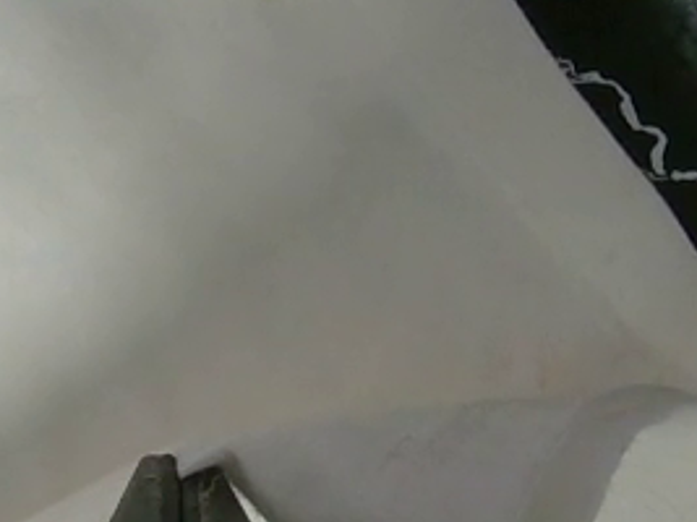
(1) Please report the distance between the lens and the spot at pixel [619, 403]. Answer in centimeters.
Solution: About 19.3 centimeters
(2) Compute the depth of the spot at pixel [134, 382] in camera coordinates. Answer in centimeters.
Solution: About 21.6 centimeters
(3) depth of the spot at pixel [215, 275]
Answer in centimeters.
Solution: About 20.1 centimeters
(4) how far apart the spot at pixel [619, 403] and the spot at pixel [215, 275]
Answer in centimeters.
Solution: About 7.9 centimeters
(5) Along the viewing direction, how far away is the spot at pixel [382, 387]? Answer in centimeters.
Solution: About 20.6 centimeters
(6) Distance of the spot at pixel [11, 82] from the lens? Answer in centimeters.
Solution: About 19.1 centimeters
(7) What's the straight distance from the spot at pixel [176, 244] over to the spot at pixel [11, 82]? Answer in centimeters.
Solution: About 4.4 centimeters
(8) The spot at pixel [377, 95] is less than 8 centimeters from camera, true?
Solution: No
